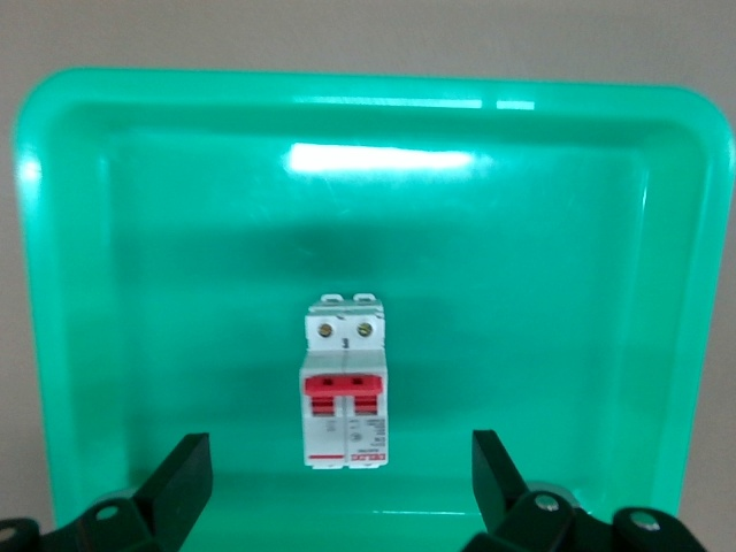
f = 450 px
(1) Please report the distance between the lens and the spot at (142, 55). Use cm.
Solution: 22cm
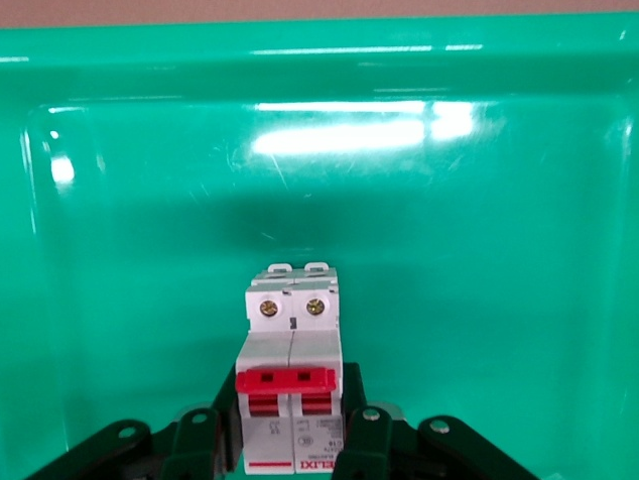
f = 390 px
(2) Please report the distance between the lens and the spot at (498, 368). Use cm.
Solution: 20cm
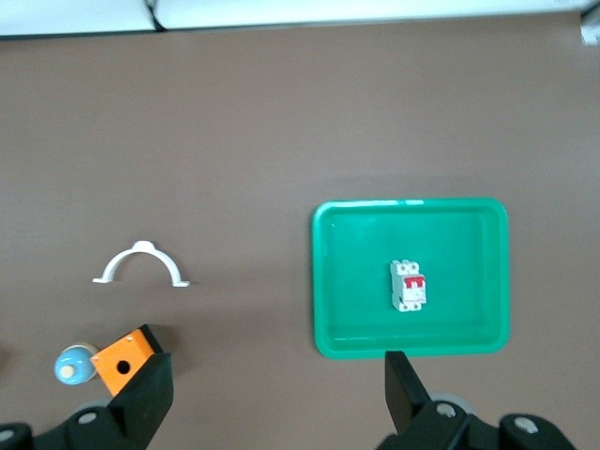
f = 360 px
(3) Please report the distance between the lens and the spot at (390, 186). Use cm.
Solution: 63cm
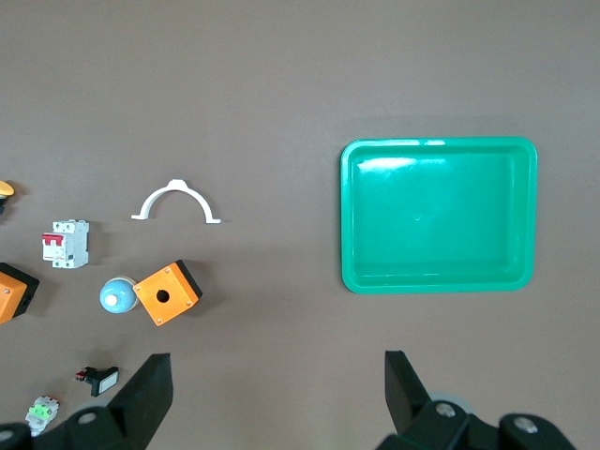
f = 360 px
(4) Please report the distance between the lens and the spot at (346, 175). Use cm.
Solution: 61cm
